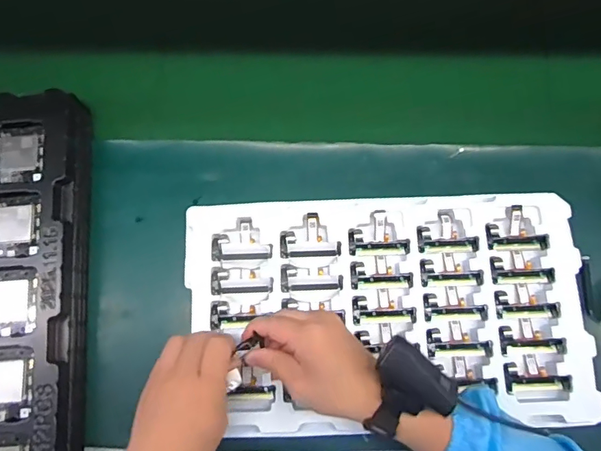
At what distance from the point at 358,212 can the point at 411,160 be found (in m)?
0.098

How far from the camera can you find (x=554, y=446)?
0.397m

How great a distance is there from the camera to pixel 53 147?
1.685ft

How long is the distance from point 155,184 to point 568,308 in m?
0.482

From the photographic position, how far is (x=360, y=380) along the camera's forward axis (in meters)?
0.404

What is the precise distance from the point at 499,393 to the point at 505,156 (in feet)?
0.871

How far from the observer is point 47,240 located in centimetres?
49.1

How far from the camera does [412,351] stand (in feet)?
1.241

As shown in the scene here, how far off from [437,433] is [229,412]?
206 millimetres

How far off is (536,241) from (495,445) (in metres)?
0.235

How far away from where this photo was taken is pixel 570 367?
476 mm

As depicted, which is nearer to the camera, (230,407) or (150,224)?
(230,407)

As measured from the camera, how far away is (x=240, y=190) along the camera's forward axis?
541 mm

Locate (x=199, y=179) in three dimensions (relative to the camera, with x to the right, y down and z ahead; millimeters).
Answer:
(-120, -55, 540)

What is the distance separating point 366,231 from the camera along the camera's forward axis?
1.707ft

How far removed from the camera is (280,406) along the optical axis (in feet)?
1.550

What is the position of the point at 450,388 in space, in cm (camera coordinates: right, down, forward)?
(12.4, 13.4, 37.8)

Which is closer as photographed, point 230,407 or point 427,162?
point 230,407

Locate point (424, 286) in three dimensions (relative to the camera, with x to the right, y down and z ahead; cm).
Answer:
(13.6, 6.7, 50.2)

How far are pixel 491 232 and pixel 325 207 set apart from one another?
0.622ft

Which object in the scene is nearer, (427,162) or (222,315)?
(222,315)
